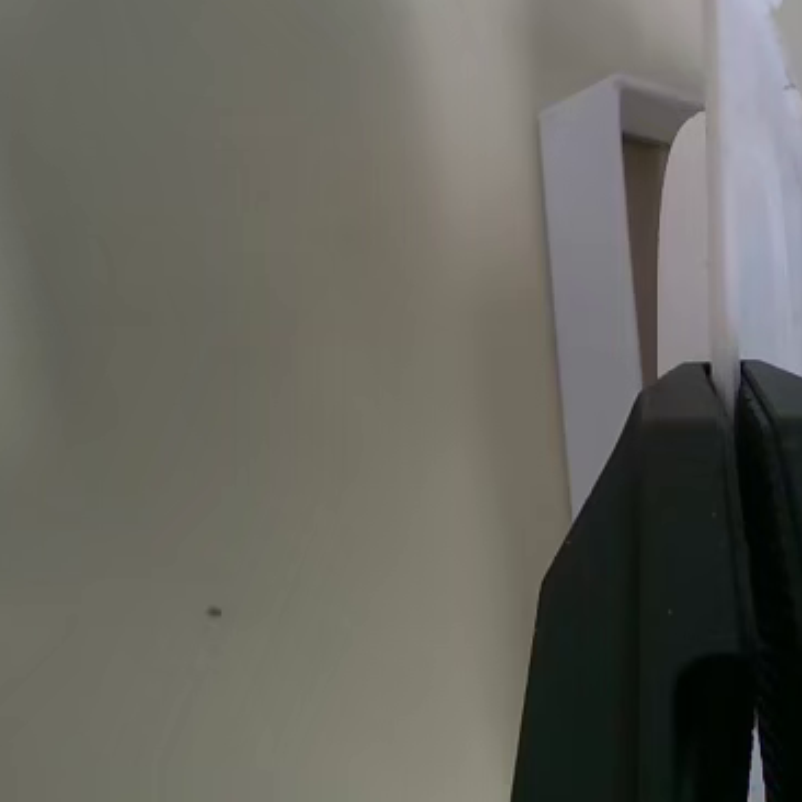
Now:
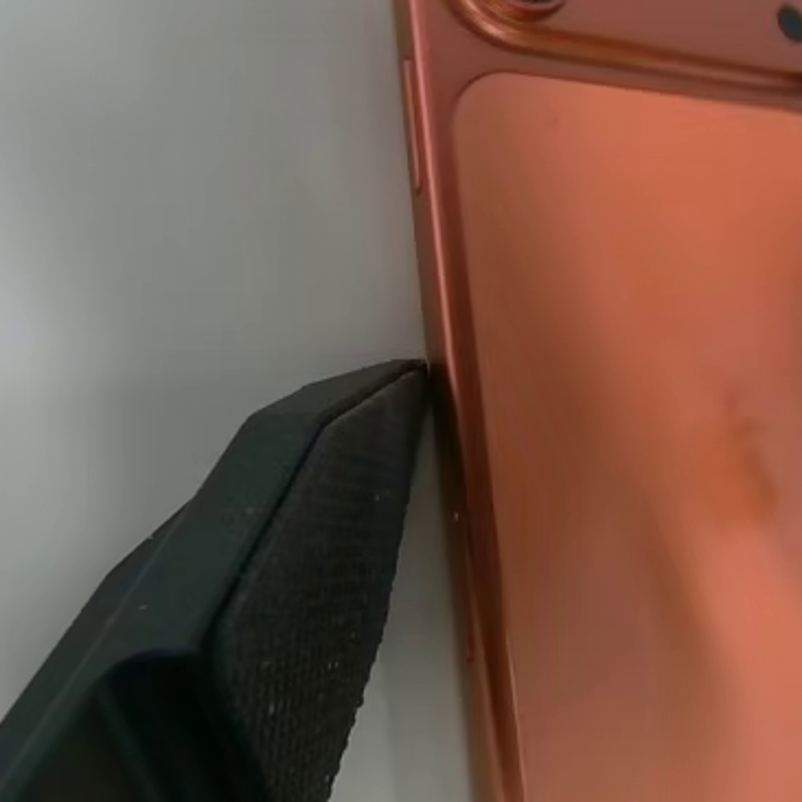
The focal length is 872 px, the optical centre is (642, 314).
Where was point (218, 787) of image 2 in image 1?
on the gripper
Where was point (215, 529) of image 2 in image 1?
on the gripper
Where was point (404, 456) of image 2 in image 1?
on the gripper
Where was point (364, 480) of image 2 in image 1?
on the gripper
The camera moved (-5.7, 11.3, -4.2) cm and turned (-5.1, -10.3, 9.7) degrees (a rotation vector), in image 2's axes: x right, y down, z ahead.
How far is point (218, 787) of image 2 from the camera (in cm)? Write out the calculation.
In image 1: it moves with the camera, so can't triangulate
Estimated depth ≈ 5.9 cm
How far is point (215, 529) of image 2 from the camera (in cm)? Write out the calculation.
In image 1: it moves with the camera, so can't triangulate
Estimated depth ≈ 6.3 cm
